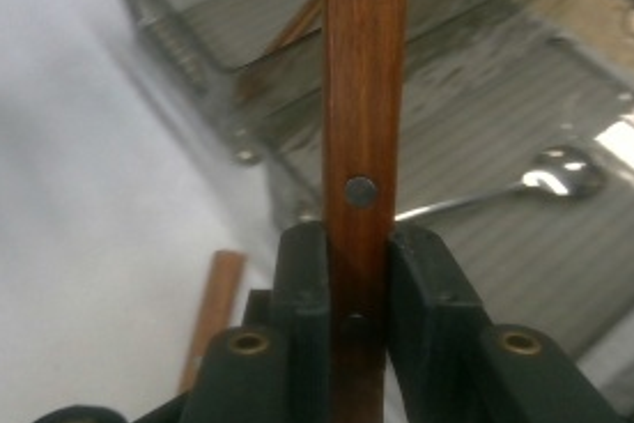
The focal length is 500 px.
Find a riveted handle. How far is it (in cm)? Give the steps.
Position in the image: (359, 125)
Edge pixels: (326, 227), (392, 227)
Span in the image = 392 - 326 = 66 px
True span ≈ 1.1 cm
Depth = focal length · true span / span in the image = 500 · 1.1 / 66 = 8.3 cm
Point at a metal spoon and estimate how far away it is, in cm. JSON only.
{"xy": [563, 171], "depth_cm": 29.8}
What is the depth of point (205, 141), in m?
0.311
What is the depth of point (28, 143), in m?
0.308
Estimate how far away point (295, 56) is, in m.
0.247
